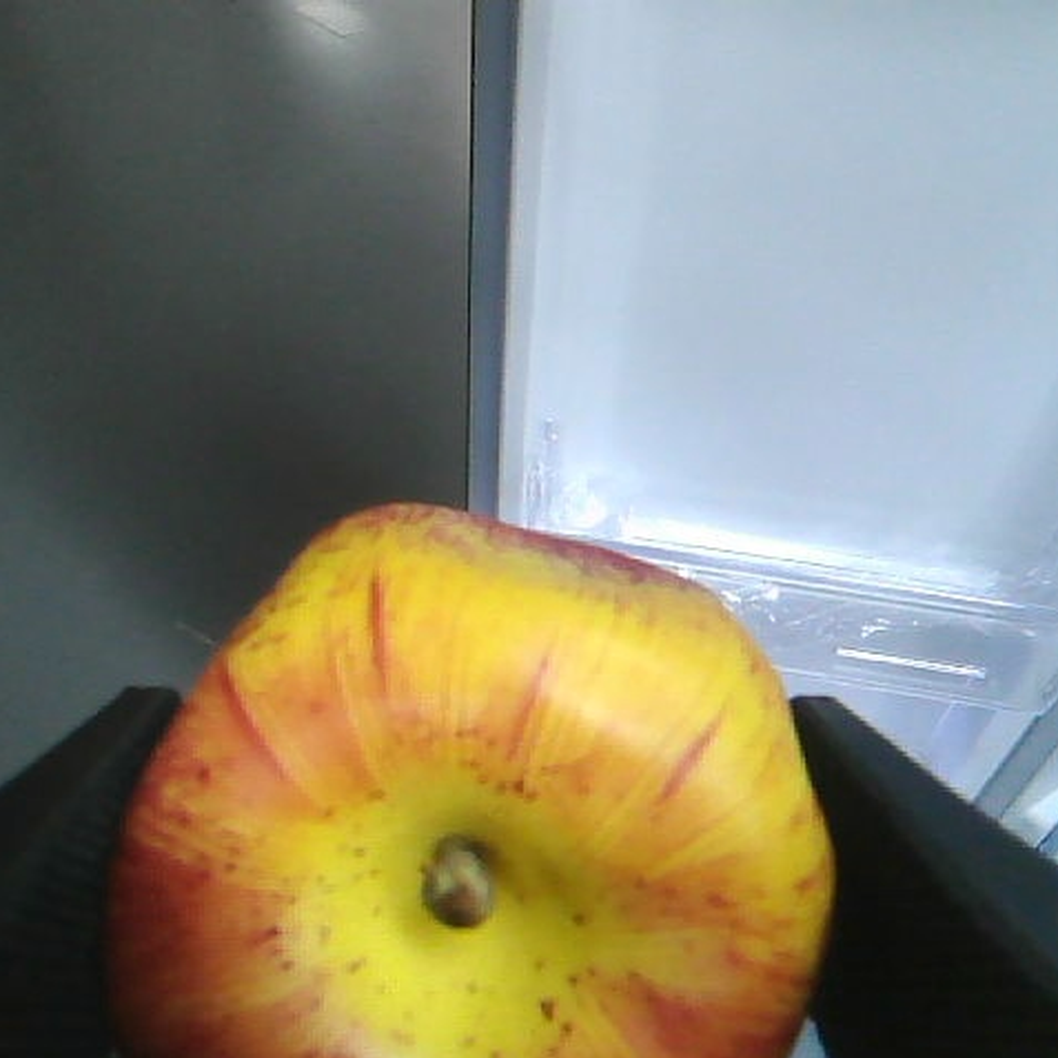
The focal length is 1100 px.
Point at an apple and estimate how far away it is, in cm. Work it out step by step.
Position in the image: (475, 808)
Opposite edges: (138, 784), (808, 784)
Size in pixels = 808 - 138 = 670 px
Physical size ≈ 6.2 cm
Distance = focal length × physical size / size in pixels = 1100 × 6.2 / 670 = 10.2 cm
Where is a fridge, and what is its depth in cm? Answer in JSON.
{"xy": [835, 276], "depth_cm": 50.9}
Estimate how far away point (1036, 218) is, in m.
0.479
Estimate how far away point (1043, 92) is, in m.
0.442
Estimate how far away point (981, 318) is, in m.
0.516
